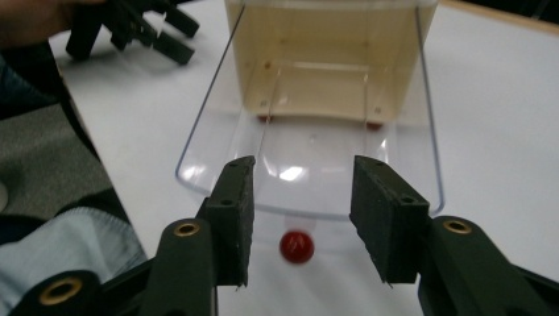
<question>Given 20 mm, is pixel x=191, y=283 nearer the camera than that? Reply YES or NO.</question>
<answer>NO.</answer>
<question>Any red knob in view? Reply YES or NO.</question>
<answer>YES.</answer>
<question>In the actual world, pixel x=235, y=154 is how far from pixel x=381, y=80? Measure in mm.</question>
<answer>145</answer>
